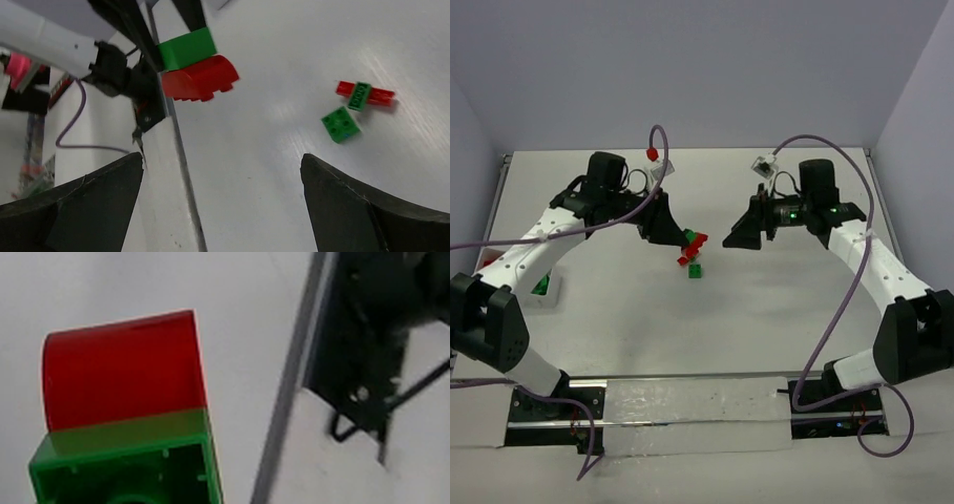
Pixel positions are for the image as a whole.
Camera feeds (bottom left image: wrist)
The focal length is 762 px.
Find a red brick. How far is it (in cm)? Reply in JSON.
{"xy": [121, 371], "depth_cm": 14.9}
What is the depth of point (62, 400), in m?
0.15
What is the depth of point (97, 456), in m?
0.13
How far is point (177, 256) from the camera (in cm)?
47.3
